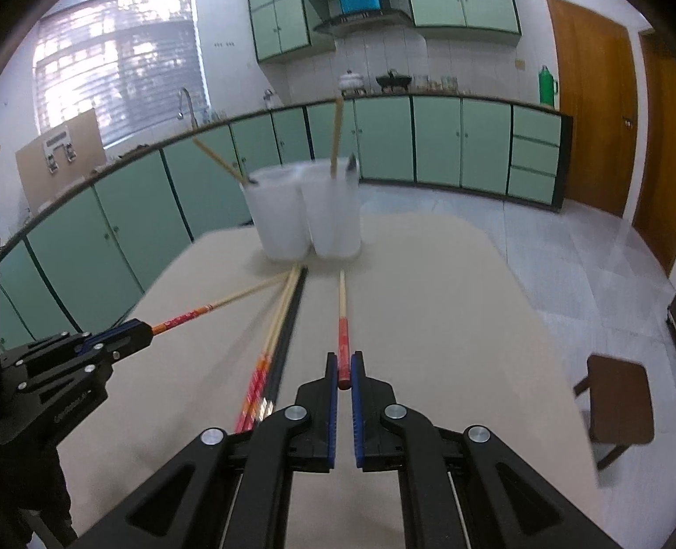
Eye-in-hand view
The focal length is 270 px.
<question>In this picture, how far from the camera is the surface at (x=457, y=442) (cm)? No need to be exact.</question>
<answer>6 centimeters from the camera.</answer>
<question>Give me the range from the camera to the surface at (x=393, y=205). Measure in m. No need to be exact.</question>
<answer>Around 1.79 meters.</answer>
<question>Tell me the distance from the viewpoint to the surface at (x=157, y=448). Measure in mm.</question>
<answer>It's about 166 millimeters away.</answer>
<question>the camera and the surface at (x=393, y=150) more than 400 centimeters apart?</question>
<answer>Nope</answer>
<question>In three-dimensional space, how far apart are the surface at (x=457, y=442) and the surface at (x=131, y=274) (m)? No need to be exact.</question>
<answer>Looks like 1.56 meters.</answer>
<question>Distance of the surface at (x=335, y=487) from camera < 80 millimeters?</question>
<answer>Nope</answer>
